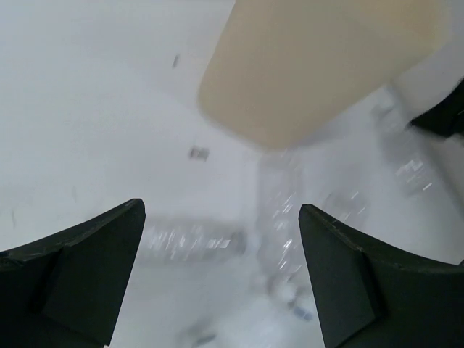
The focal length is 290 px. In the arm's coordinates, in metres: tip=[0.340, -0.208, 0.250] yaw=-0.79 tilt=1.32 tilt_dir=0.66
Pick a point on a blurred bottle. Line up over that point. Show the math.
Blurred bottle: pixel (192, 243)
Going straight down, the gripper lands at: (149, 261)
Gap right in the image ~ 0.053 m
Gap up in the image ~ 0.026 m
Image right, in the arm's axes = (cos(yaw), sin(yaw)) = (cos(-0.79), sin(-0.79)) = (0.704, -0.710)
Image up, in the arm's axes = (-sin(yaw), cos(yaw)) = (0.710, 0.704)
Move = gap right * image right + gap up * image up = 0.053 * (0.704, -0.710) + 0.026 * (0.710, 0.704) = (0.056, -0.019) m
Goal = tip + move = (0.340, -0.208) + (0.056, -0.019) = (0.396, -0.227) m
Length of the move = sqrt(0.056**2 + (-0.019)**2) = 0.059 m
Lined up before moving (within 0.02 m)? 0.059 >= 0.02, so no
